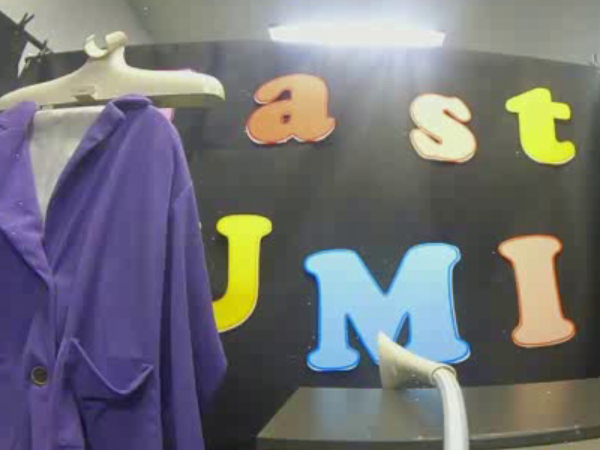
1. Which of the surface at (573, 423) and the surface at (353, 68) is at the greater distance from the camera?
the surface at (353, 68)
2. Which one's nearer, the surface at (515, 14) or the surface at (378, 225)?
the surface at (378, 225)
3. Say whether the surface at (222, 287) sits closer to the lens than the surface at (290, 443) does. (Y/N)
N
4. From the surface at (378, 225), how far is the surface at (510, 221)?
31.8 centimeters
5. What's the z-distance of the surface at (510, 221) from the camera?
108.9 centimeters
